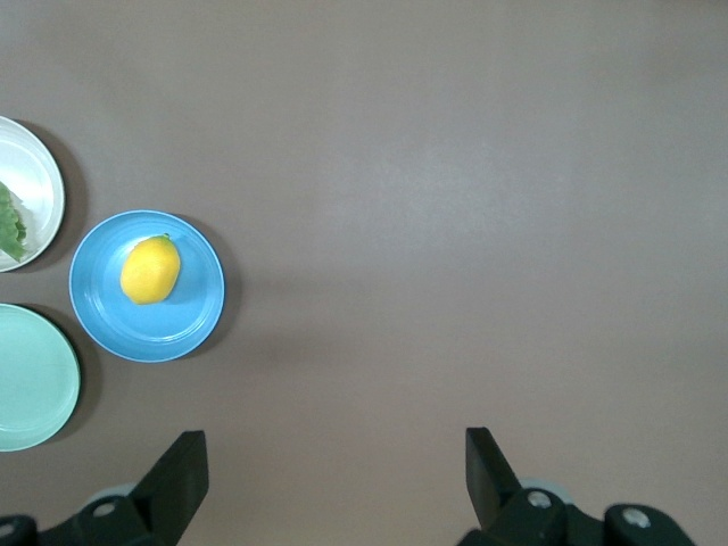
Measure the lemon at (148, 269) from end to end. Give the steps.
Real size ~ 7.7 cm
Opposite edges: (142, 241), (157, 302)
Size in pixels = sqrt((157 - 142)**2 + (302 - 241)**2) = 63 px
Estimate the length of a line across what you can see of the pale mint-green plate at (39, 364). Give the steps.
Real size ~ 16.9 cm
Opposite edges: (40, 316), (40, 443)
Size in pixels = 443 - 316 = 127 px
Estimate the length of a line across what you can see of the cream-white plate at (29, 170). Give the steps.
Real size ~ 15.9 cm
Opposite edges: (32, 133), (32, 259)
Size in pixels = 259 - 133 = 126 px
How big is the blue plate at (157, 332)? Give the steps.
Real size ~ 19.6 cm
Opposite edges: (69, 286), (223, 286)
Size in pixels = 223 - 69 = 154 px
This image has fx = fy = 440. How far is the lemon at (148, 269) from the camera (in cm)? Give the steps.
Distance from the camera = focal length * real size / size in pixels = 440 * 7.7 / 63 = 53.8 cm
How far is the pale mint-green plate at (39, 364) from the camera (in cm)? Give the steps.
Distance from the camera = focal length * real size / size in pixels = 440 * 16.9 / 127 = 58.6 cm
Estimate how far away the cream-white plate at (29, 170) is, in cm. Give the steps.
Distance from the camera = focal length * real size / size in pixels = 440 * 15.9 / 126 = 55.5 cm
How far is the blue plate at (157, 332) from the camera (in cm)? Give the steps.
Distance from the camera = focal length * real size / size in pixels = 440 * 19.6 / 154 = 56.0 cm
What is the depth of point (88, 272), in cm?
56.9
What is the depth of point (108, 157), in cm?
57.4
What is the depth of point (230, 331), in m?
0.60
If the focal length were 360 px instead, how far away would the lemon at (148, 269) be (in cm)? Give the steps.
Distance from the camera = focal length * real size / size in pixels = 360 * 7.7 / 63 = 44.0 cm
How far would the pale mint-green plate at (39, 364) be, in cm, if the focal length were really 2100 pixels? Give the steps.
Distance from the camera = focal length * real size / size in pixels = 2100 * 16.9 / 127 = 279.4 cm
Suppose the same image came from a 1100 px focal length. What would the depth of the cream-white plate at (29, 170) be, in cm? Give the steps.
Distance from the camera = focal length * real size / size in pixels = 1100 * 15.9 / 126 = 138.8 cm
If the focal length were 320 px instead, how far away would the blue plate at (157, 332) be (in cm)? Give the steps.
Distance from the camera = focal length * real size / size in pixels = 320 * 19.6 / 154 = 40.7 cm
